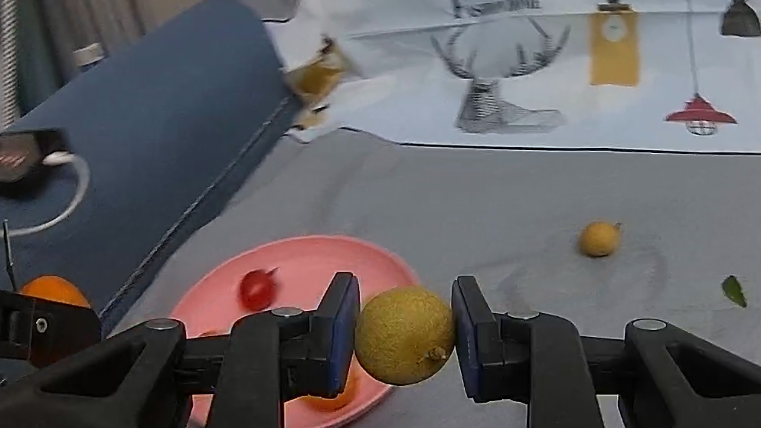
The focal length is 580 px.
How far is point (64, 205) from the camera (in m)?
0.388
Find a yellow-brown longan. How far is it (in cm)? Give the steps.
Position in the image: (405, 334)
Endpoints: (404, 285), (404, 385)
Apparent span = 385 - 285 = 100 px
Actual span ≈ 2.3 cm
Distance = focal length · actual span / apparent span = 580 · 2.3 / 100 = 13.3 cm
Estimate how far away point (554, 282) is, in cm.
42.9
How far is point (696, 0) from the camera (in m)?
0.638
